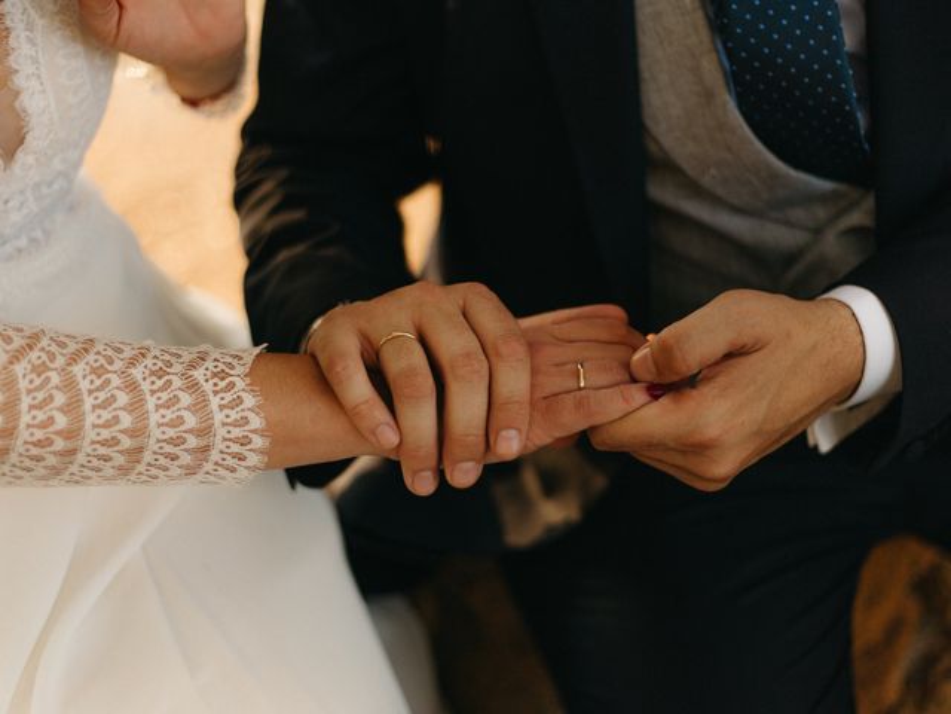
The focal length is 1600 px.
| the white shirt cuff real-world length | 8.0cm. |
